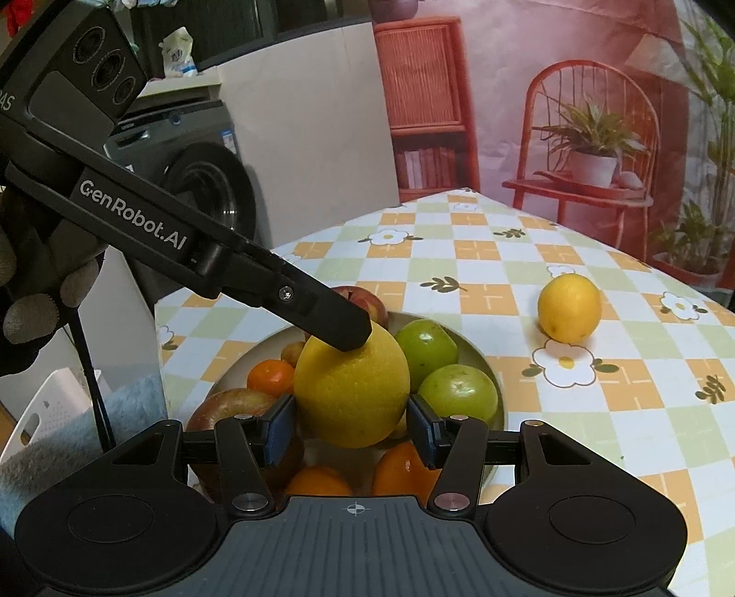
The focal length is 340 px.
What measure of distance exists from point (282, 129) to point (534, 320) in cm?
113.8

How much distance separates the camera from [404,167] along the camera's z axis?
784 millimetres

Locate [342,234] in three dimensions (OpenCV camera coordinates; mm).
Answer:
(-16, -126, 486)

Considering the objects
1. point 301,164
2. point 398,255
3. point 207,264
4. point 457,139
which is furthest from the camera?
point 301,164

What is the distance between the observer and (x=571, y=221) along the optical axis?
2.406 ft

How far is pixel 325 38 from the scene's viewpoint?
84.3cm

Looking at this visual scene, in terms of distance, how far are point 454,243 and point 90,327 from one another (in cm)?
86.4

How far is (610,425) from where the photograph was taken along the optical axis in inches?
6.91

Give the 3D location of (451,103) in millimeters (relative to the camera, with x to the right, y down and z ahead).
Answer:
(229, -508, 655)

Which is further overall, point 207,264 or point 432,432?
point 432,432

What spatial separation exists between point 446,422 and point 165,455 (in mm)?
81

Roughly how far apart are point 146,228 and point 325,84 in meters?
1.171

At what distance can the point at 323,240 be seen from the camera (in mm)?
480

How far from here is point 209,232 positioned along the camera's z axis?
73mm

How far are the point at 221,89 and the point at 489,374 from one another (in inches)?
53.47

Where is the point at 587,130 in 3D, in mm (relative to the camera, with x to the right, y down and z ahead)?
(563, -460, 582)

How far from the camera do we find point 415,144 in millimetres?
742

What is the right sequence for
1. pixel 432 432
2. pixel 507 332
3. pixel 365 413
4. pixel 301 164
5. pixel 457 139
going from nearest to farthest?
pixel 432 432 → pixel 365 413 → pixel 507 332 → pixel 457 139 → pixel 301 164

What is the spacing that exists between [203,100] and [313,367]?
132.1 cm

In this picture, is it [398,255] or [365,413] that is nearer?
[365,413]

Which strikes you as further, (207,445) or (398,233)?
(398,233)

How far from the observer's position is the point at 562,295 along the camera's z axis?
0.225 metres

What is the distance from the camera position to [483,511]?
0.055m
